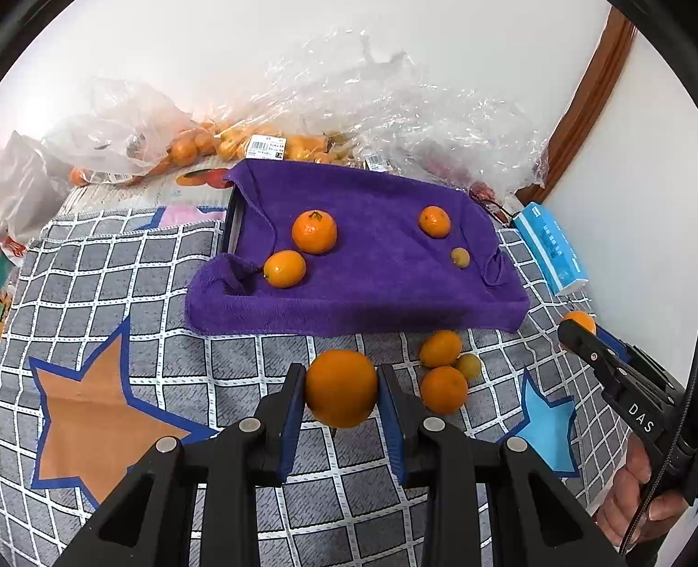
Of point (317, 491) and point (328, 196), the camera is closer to point (317, 491).
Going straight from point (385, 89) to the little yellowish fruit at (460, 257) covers 0.267 m.
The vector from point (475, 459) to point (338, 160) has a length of 0.376 m.
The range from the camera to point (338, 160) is 0.363 m.
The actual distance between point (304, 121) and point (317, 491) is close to 0.421 m.
